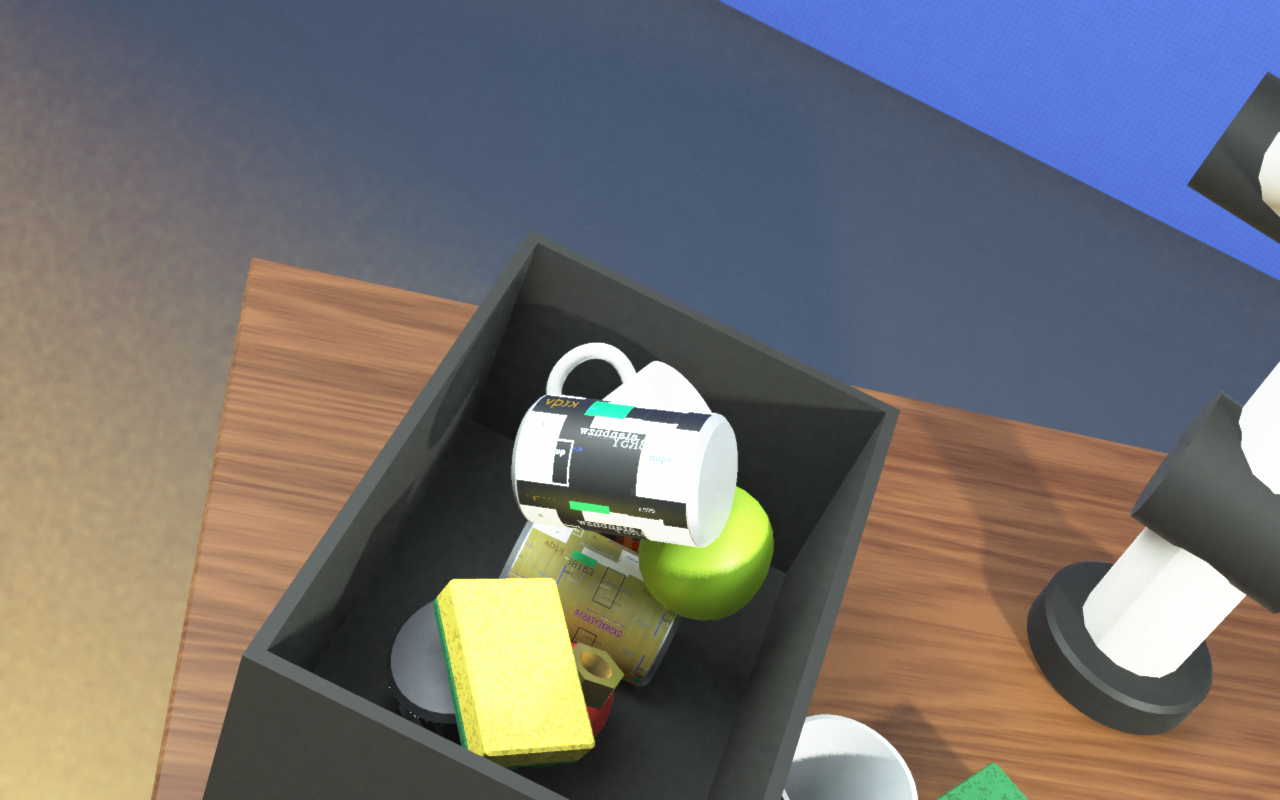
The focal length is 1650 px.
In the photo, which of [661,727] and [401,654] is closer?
[401,654]

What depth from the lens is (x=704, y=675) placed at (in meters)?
1.06

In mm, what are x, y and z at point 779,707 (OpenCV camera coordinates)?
(75, 166, 891)

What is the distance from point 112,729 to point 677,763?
1010mm

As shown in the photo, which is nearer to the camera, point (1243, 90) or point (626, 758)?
point (626, 758)

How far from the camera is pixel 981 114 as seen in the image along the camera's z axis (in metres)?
3.31

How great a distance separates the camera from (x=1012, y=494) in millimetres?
1292

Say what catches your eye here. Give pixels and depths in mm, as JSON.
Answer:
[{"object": "can", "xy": [598, 595], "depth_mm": 992}]

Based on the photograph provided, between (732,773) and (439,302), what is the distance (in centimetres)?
45.1

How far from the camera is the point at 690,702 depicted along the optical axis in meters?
1.04

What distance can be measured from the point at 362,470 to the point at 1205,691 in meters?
0.60

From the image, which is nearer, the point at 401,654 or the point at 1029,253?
the point at 401,654

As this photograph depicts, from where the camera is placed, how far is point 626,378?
102.6 centimetres

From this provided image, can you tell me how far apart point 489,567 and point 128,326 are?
1314 mm

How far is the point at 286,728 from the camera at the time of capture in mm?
789

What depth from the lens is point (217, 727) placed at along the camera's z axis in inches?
36.52

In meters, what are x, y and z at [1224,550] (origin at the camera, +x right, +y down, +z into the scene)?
(0.370, 0.095, 1.048)

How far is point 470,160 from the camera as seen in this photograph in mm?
2718
